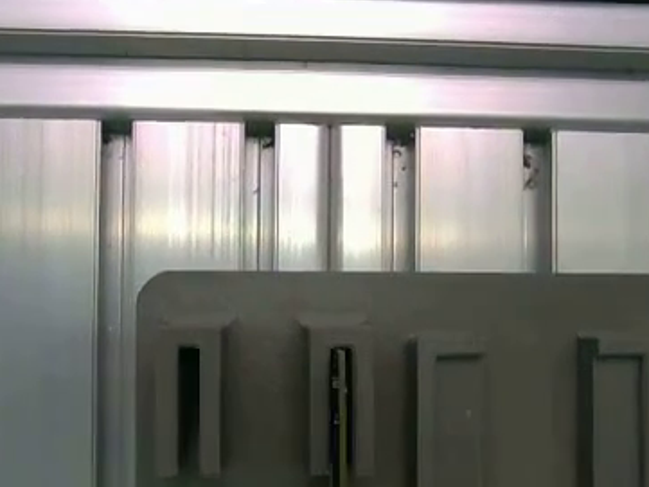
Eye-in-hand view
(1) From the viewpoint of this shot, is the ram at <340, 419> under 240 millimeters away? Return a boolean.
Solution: True
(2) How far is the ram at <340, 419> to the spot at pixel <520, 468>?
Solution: 58 millimeters.
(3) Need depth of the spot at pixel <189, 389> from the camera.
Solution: 168 millimeters.
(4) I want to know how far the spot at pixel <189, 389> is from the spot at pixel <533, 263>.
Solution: 104 millimeters.
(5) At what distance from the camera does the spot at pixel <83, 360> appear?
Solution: 191 millimeters.
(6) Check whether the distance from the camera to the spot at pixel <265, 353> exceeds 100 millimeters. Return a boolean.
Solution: True
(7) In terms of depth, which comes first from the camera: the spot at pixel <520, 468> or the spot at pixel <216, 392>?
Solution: The spot at pixel <216, 392>.
